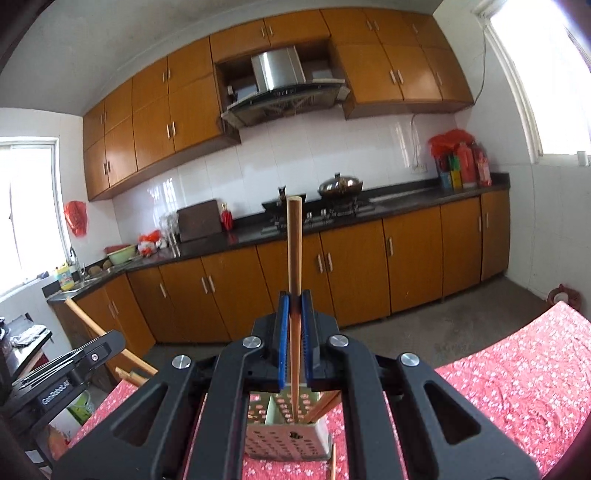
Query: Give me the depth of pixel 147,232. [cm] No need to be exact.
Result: 200 cm.
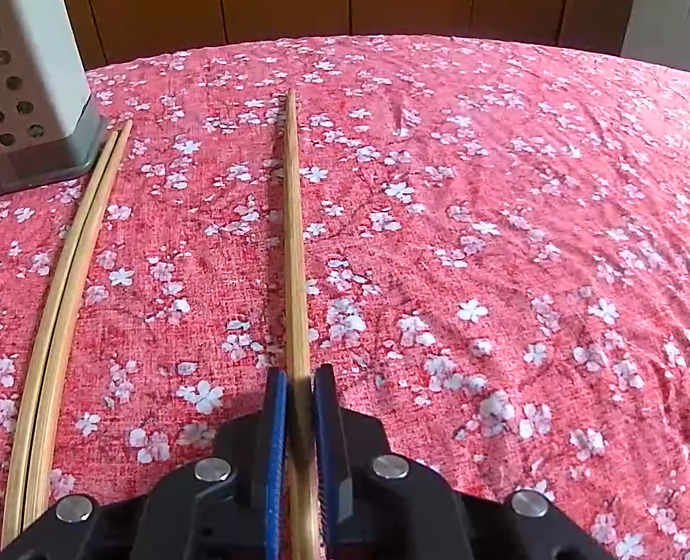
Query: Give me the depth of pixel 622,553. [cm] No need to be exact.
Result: 10 cm.
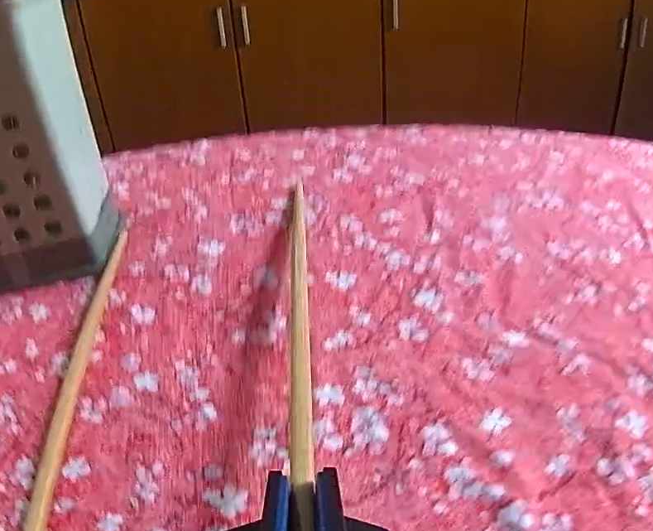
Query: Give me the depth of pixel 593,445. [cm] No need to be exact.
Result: 15 cm.
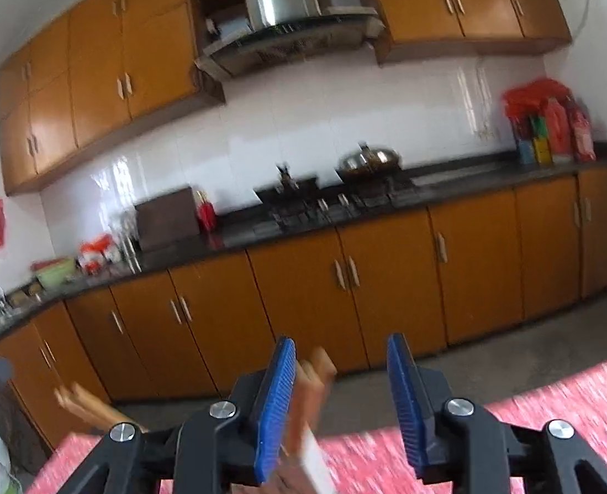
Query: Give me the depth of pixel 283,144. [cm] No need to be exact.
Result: 186 cm.
